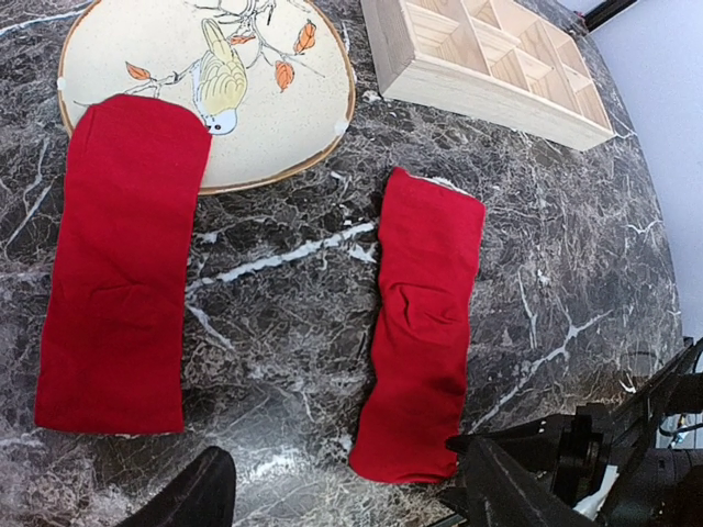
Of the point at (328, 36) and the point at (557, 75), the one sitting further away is the point at (557, 75).
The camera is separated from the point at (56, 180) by 176 mm.
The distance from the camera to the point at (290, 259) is 226 mm.
